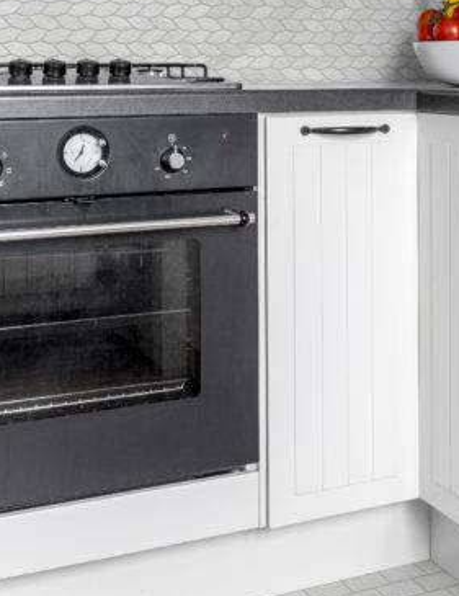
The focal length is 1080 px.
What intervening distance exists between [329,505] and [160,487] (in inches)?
13.8

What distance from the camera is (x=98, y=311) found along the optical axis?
193cm

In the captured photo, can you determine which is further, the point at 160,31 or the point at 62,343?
the point at 160,31

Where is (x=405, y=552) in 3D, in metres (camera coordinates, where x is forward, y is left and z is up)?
(2.31, -0.37, -0.52)

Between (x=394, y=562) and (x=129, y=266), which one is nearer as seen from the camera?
(x=129, y=266)

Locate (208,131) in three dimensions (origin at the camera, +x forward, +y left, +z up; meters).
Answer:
(1.93, 0.04, 0.30)

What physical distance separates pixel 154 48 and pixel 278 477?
39.2 inches

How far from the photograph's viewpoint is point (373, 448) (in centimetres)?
217

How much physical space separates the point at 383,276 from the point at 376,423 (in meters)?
0.29

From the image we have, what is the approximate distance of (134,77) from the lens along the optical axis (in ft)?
7.28

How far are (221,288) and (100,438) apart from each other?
1.12 ft

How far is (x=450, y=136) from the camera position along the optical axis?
199cm

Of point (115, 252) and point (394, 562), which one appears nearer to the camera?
point (115, 252)

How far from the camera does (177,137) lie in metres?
1.91

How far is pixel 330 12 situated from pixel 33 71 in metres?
0.76

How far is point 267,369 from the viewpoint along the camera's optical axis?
2053mm

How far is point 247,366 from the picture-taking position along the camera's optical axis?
6.68 ft

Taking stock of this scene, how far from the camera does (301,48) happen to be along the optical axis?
2.57 metres

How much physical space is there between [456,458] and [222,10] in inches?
44.9

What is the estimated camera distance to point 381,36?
265cm

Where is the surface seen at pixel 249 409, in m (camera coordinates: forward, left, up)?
(2.05, -0.04, -0.20)
